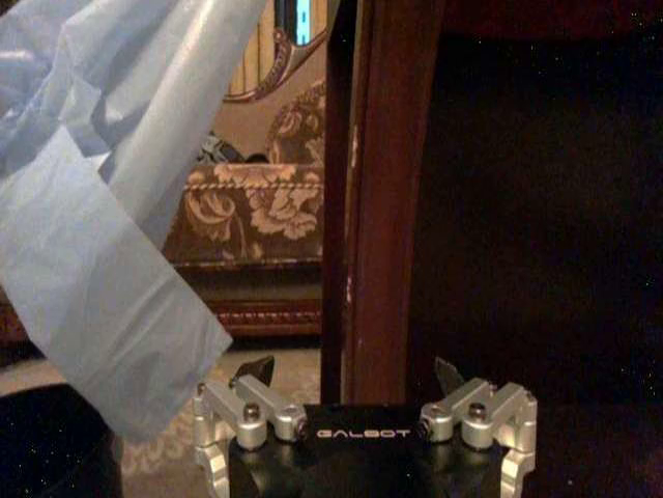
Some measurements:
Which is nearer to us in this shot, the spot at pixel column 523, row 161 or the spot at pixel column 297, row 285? the spot at pixel column 523, row 161
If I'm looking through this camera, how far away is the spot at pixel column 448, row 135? 640 millimetres
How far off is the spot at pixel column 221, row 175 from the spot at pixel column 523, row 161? 763 millimetres
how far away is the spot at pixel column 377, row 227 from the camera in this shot 335 millimetres
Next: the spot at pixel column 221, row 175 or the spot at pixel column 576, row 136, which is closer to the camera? the spot at pixel column 576, row 136
